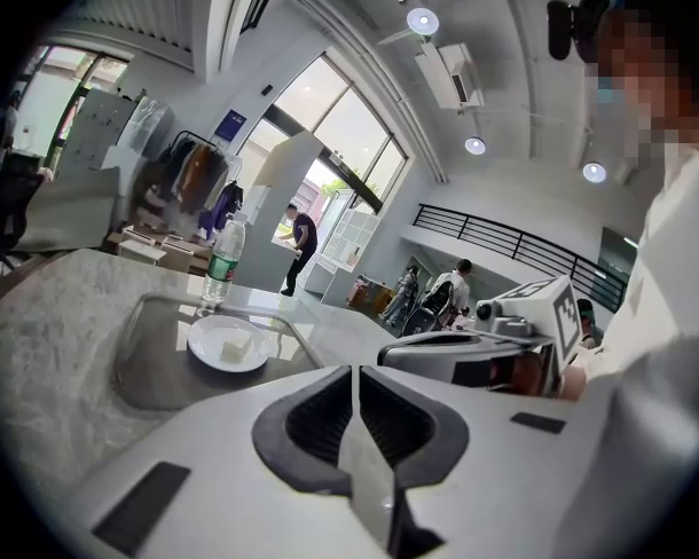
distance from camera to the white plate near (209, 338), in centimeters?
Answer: roughly 27 centimetres
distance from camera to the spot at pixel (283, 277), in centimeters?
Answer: roughly 192 centimetres
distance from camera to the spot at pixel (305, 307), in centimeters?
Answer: roughly 66 centimetres
